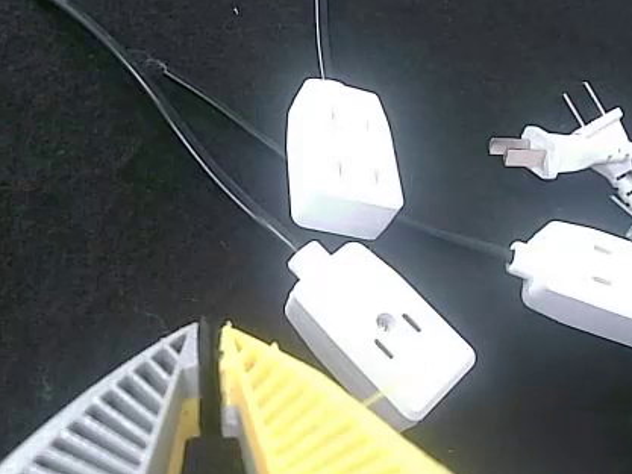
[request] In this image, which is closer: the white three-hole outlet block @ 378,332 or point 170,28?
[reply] I'd say the white three-hole outlet block @ 378,332.
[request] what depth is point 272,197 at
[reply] The camera is 21.2 centimeters from point 272,197.
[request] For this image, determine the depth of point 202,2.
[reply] Approximately 23.8 centimeters.
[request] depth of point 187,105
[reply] It's roughly 21.7 centimeters from the lens.
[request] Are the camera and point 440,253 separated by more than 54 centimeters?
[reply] No
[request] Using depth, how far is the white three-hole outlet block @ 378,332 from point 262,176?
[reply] Roughly 6.3 centimeters.
